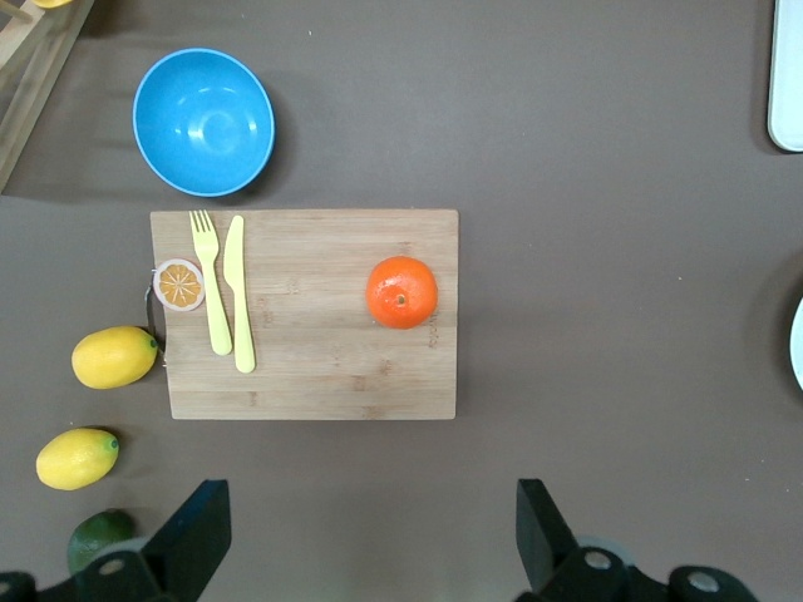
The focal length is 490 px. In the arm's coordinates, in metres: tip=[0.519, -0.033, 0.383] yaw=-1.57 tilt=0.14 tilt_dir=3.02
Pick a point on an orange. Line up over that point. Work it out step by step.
Orange: at (403, 287)
Where the gripper would land: (400, 296)
Gap right in the picture ≈ 0.004 m
Gap up in the picture ≈ 0.009 m
Picture right, in the arm's axes = (cos(yaw), sin(yaw)) = (cos(-1.57), sin(-1.57)) = (0.001, -1.000)
Picture up, in the arm's axes = (-sin(yaw), cos(yaw)) = (1.000, 0.001)
Move = gap right × picture right + gap up × picture up = 0.004 × (0.001, -1.000) + 0.009 × (1.000, 0.001) = (0.009, -0.004) m
New position = tip + move = (0.519, -0.033) + (0.009, -0.004) = (0.528, -0.037) m
Length of the move = √(0.009² + (-0.004)²) = 0.010 m
Already lined up (within 0.02 m)? 0.010 < 0.02, so yes
